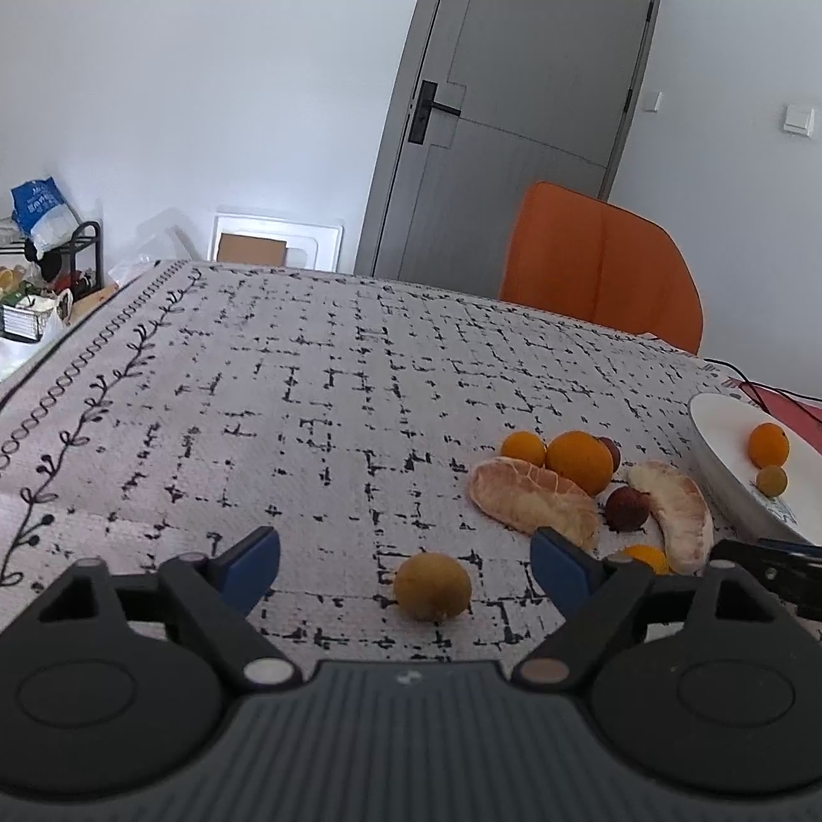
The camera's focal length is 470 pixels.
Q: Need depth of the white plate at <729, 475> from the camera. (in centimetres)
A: 23.8 cm
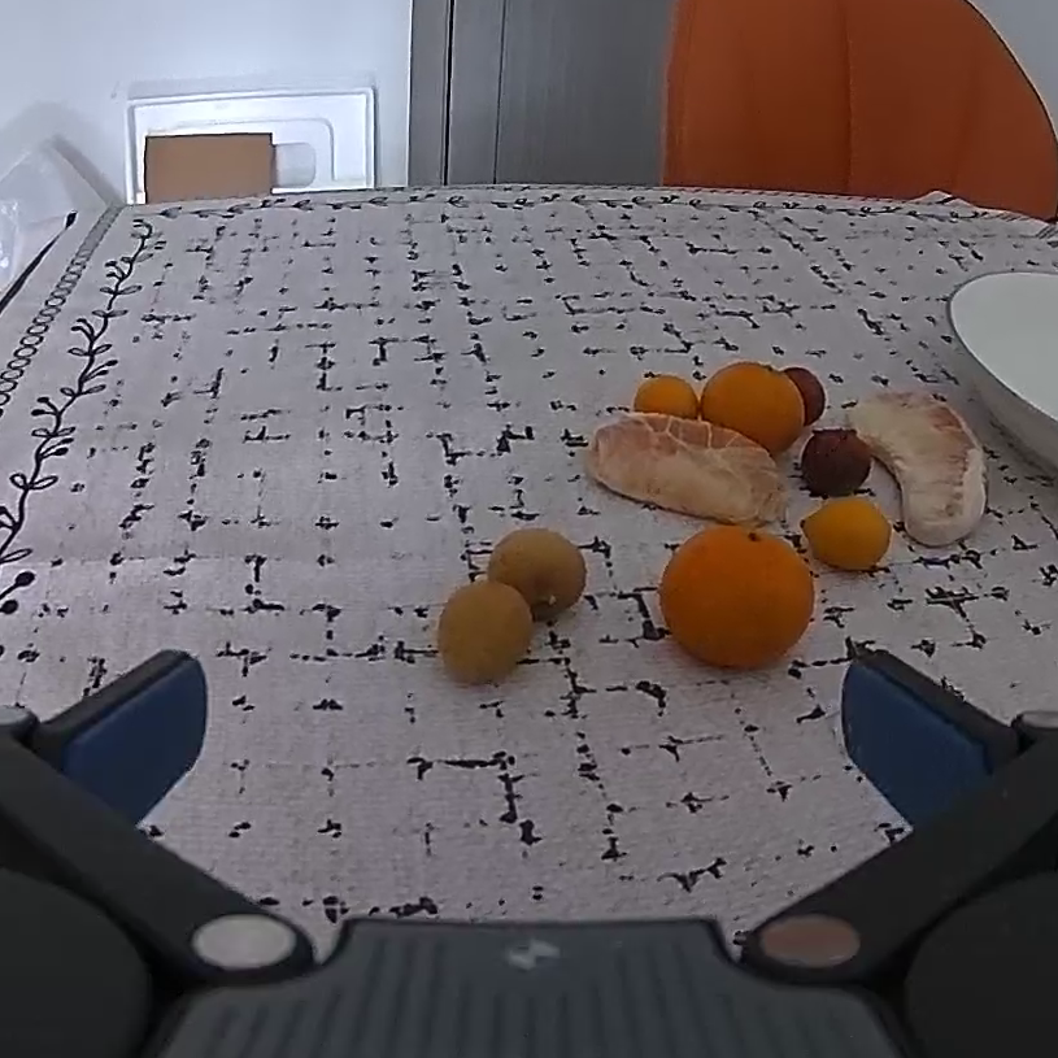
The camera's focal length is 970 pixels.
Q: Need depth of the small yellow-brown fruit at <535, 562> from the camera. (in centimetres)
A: 27.4 cm
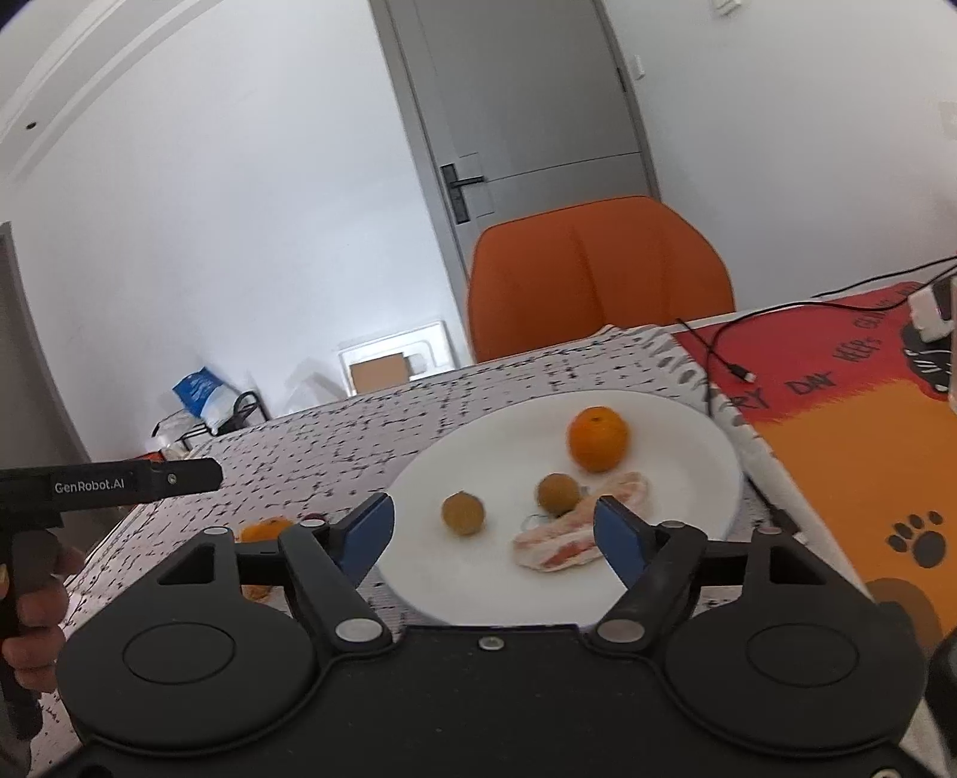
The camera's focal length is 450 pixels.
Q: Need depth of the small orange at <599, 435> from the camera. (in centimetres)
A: 27.1 cm
